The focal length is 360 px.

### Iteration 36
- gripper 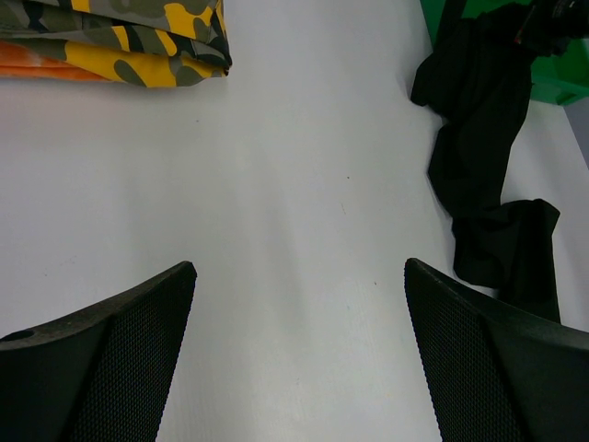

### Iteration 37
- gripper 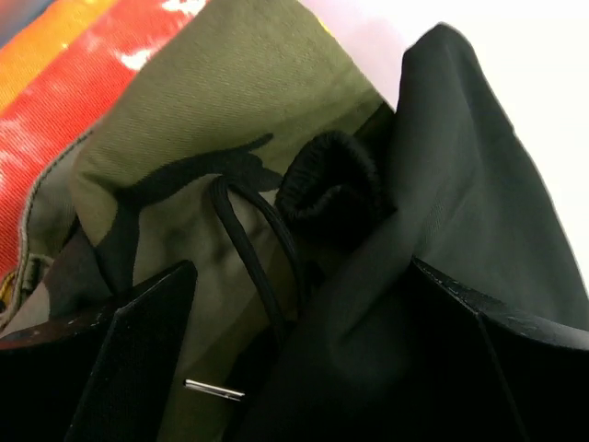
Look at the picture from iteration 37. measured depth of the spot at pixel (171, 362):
5 inches
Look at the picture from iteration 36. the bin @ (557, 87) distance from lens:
25 inches
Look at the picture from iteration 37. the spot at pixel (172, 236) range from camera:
5 inches
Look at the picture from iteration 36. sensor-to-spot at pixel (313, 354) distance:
15 inches
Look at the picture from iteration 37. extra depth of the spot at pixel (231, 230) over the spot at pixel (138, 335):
1 inch
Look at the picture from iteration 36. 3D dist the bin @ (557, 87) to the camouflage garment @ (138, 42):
27 inches
